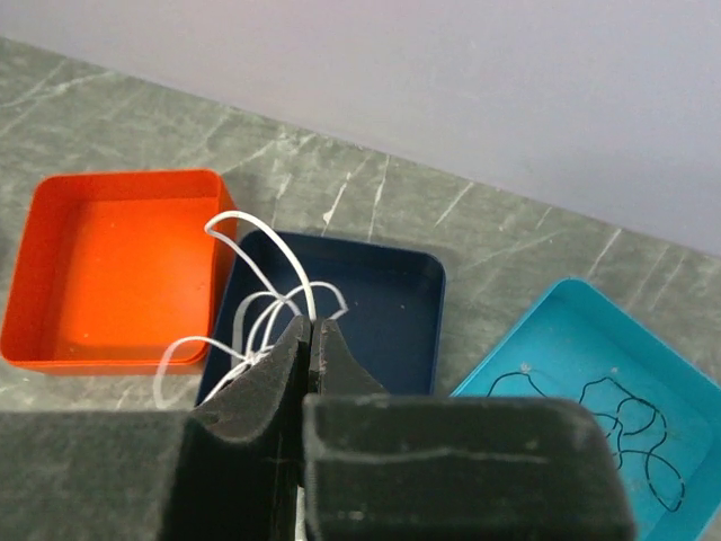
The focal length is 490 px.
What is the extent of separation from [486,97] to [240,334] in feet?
0.973

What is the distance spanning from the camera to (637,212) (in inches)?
18.55

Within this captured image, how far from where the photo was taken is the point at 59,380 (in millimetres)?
441

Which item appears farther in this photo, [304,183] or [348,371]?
[304,183]

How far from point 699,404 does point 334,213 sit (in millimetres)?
360

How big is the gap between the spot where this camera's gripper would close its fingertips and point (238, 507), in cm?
9.9

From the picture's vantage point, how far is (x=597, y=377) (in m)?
0.439

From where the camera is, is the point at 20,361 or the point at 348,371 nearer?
the point at 348,371

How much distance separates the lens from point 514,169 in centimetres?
47.8

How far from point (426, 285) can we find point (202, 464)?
431 mm

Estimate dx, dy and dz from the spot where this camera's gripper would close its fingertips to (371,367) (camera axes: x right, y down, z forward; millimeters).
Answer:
(23, 70, 294)

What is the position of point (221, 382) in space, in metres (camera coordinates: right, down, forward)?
(-0.119, 0.096, 0.412)

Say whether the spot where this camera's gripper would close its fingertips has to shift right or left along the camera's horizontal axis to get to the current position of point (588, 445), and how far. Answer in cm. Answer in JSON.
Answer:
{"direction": "right", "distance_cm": 2.9}

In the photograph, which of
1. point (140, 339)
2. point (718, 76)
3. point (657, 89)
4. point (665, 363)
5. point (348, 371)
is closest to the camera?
point (348, 371)

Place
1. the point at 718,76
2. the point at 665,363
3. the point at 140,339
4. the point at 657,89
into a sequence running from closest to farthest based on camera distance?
the point at 718,76
the point at 657,89
the point at 665,363
the point at 140,339

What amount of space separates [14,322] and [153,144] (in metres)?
0.234

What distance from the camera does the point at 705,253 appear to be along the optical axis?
48.4 cm

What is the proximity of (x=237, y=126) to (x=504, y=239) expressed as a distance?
12.30 inches

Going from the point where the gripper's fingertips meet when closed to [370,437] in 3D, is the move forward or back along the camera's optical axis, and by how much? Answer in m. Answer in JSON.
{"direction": "back", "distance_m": 0.116}

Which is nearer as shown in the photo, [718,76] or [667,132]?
[718,76]

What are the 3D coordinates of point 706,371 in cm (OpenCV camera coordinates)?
(30.6, 8.9, 44.5)

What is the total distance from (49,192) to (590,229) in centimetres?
53.2

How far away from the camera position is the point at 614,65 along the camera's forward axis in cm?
34.5

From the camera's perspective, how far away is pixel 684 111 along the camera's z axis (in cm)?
35.8

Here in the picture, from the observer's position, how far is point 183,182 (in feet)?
1.544

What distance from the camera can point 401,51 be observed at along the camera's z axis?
1.316 ft

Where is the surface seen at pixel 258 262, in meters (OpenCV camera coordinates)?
(-0.097, -0.008, 0.459)
